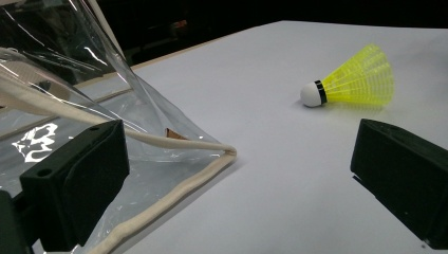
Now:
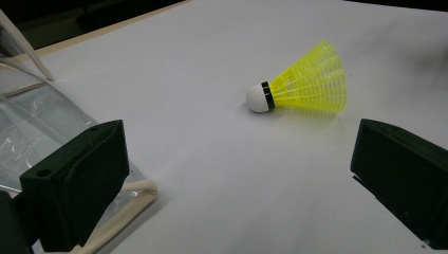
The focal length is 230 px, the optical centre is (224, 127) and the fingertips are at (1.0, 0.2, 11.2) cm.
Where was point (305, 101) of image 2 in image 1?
[355, 93]
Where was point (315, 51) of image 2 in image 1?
[362, 52]
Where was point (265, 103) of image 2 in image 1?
[318, 97]
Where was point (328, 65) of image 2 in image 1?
[374, 61]
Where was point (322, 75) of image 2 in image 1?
[370, 69]
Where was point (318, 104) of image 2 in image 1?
[366, 95]
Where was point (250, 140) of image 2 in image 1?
[307, 125]
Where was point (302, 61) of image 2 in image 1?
[351, 61]
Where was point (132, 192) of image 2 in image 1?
[213, 154]
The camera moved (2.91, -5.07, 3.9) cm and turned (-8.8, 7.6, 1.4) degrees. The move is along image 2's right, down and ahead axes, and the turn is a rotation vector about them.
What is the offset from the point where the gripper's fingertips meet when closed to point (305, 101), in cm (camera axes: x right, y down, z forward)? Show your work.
Match in image 1: (355, 93)
Lens distortion: small
Corrected for the turn = (355, 93) rotated by (8.8, -7.6, -1.4) degrees = (320, 56)
Shift in y = 56 − 101 = -45 px
Pixels from centre = 56 − 127 = -71 px
Depth = (focal length × move down − pixels from centre × move ahead) ÷ shift = (230 × (-5.07) − (-71) × 3.9) ÷ (-45) = (-1166.1 − (-276.9)) ÷ (-45) = -889.2 ÷ (-45) = 19.8 cm
Right of the camera = (x − centre x) × depth ÷ focal length = (305 − 224) × 19.8 ÷ 230 = 7.0 cm
Down from the camera = (y − centre y) × depth ÷ focal length = (101 − 127) × 19.8 ÷ 230 = -2.2 cm
Offset = (right, down, depth) − fingertips = (7.0, -2.2, 19.8) − (1.0, 0.2, 11.2) = (6.0, -2.4, 8.6) cm
Is that point where the fingertips would close? no
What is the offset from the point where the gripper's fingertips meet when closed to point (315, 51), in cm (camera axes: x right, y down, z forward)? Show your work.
Match in image 1: (362, 52)
Lens distortion: small
Corrected for the turn = (362, 52) rotated by (8.8, -7.6, -1.4) degrees = (328, 14)
Shift in y = 14 − 51 = -37 px
Pixels from centre = 14 − 127 = -113 px
Depth = (focal length × move down − pixels from centre × move ahead) ÷ shift = (230 × (-5.07) − (-113) × 3.9) ÷ (-37) = (-1166.1 − (-440.7)) ÷ (-37) = -725.4 ÷ (-37) = 19.6 cm
Right of the camera = (x − centre x) × depth ÷ focal length = (315 − 224) × 19.6 ÷ 230 = 7.8 cm
Down from the camera = (y − centre y) × depth ÷ focal length = (51 − 127) × 19.6 ÷ 230 = -6.5 cm
Offset = (right, down, depth) − fingertips = (7.8, -6.5, 19.6) − (1.0, 0.2, 11.2) = (6.8, -6.7, 8.4) cm
Is that point where the fingertips would close? no
